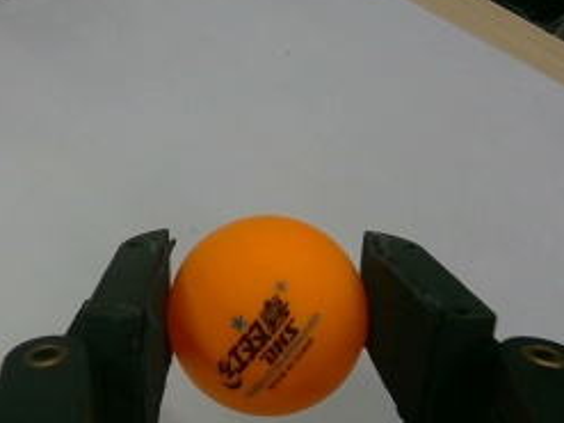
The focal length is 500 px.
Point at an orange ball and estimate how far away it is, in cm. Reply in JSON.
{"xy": [268, 300], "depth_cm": 8.0}
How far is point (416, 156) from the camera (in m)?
0.244
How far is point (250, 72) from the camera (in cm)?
26.6
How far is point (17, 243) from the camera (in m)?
0.194
